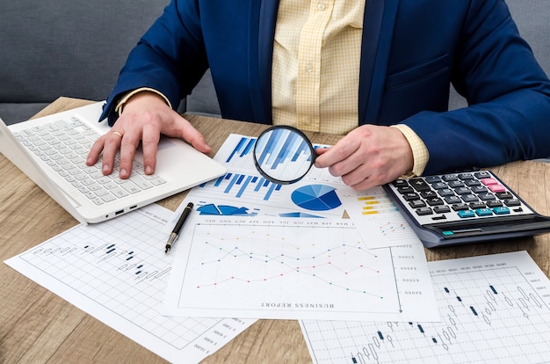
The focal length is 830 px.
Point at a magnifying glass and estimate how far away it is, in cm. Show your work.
Pixel: (283, 154)
Edge pixels: (254, 145), (313, 163)
Apparent span = sqrt((313 - 254)^2 + (163 - 145)^2) = 62 px
Physical span: about 7.8 cm
Depth = focal length * physical span / apparent span = 830 * 7.8 / 62 = 104.4 cm
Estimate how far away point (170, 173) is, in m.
1.092
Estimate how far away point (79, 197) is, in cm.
103.1
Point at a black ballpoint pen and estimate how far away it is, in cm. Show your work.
Pixel: (178, 226)
Edge pixels: (165, 252), (191, 202)
Apparent span = sqrt((191 - 165)^2 + (252 - 202)^2) = 56 px
Physical span: about 6.6 cm
Depth = focal length * physical span / apparent span = 830 * 6.6 / 56 = 97.8 cm
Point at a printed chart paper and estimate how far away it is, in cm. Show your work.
Pixel: (294, 272)
Edge pixels: (176, 264), (429, 282)
Apparent span = sqrt((429 - 176)^2 + (282 - 264)^2) = 254 px
Physical span: about 28.4 cm
Depth = focal length * physical span / apparent span = 830 * 28.4 / 254 = 92.8 cm
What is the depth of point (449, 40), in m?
1.283
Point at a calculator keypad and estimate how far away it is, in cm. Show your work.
Pixel: (458, 197)
Edge pixels: (394, 193), (531, 211)
Apparent span = sqrt((531 - 394)^2 + (211 - 193)^2) = 138 px
Physical span: about 17.0 cm
Depth = focal length * physical span / apparent span = 830 * 17.0 / 138 = 102.2 cm
